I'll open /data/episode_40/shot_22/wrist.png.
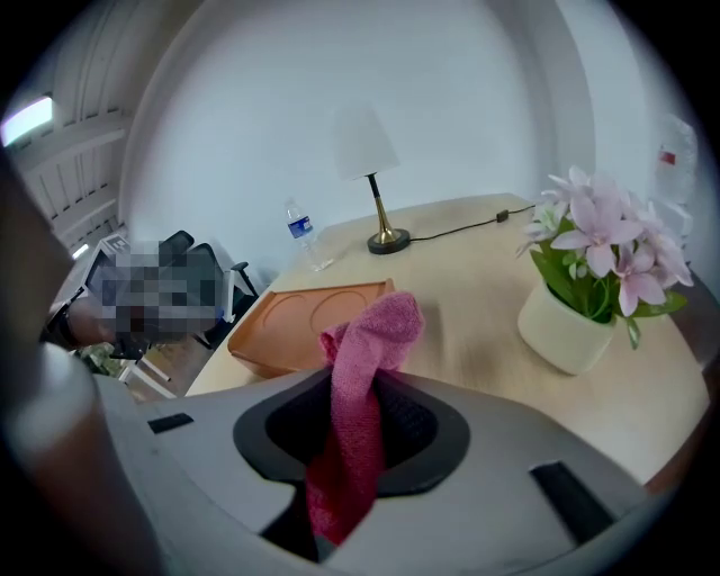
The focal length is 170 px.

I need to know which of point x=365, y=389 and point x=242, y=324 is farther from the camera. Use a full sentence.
Out of point x=365, y=389 and point x=242, y=324, the one further from the camera is point x=242, y=324.
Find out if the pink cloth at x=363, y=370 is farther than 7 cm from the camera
Yes.
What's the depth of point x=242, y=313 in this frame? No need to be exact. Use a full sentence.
Point x=242, y=313 sits 109 cm from the camera.
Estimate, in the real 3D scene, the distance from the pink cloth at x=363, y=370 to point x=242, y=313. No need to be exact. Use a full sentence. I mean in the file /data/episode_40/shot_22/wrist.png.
A string stretched from the pink cloth at x=363, y=370 to point x=242, y=313 would measure 131 cm.
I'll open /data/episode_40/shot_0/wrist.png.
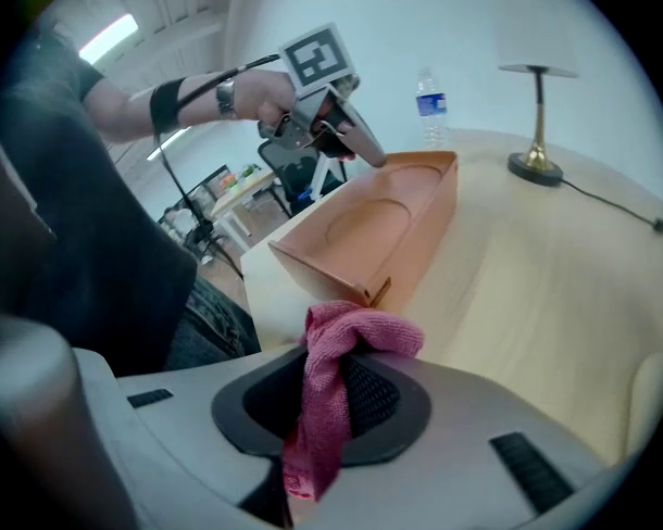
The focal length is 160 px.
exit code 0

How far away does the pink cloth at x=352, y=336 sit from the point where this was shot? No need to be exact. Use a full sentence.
The pink cloth at x=352, y=336 has a depth from the camera of 9 cm.
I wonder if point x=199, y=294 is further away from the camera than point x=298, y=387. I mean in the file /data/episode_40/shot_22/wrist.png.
Yes.
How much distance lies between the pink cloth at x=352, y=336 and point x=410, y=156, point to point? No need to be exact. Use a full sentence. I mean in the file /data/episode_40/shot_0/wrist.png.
The real-world distance between the pink cloth at x=352, y=336 and point x=410, y=156 is approximately 23 cm.
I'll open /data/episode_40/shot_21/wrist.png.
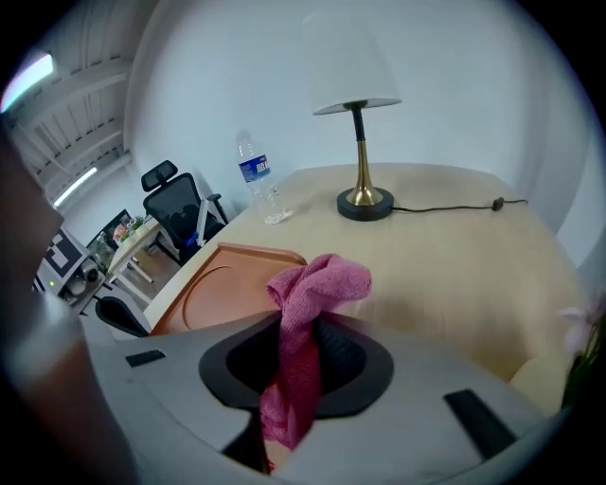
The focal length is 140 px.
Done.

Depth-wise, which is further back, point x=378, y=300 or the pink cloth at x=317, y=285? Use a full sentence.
When point x=378, y=300 and the pink cloth at x=317, y=285 are compared by camera distance, the farther is point x=378, y=300.
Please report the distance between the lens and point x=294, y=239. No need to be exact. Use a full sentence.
The range from the camera to point x=294, y=239 is 29 cm.
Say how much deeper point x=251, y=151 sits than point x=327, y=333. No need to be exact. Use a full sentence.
Relative to point x=327, y=333, point x=251, y=151 is further back by 18 cm.
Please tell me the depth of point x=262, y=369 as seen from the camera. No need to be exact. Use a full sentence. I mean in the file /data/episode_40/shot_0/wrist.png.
The distance from the camera to point x=262, y=369 comes out to 6 cm.
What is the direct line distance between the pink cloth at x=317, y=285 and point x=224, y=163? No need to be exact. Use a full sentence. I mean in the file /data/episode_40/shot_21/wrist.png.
The distance separating the pink cloth at x=317, y=285 and point x=224, y=163 is roughly 125 cm.
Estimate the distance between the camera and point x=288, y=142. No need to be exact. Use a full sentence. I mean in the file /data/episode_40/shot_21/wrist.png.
Point x=288, y=142 is at a depth of 68 cm.
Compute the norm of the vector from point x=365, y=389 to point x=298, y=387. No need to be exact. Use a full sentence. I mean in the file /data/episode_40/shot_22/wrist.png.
Point x=365, y=389 and point x=298, y=387 sit about 4 cm from each other.
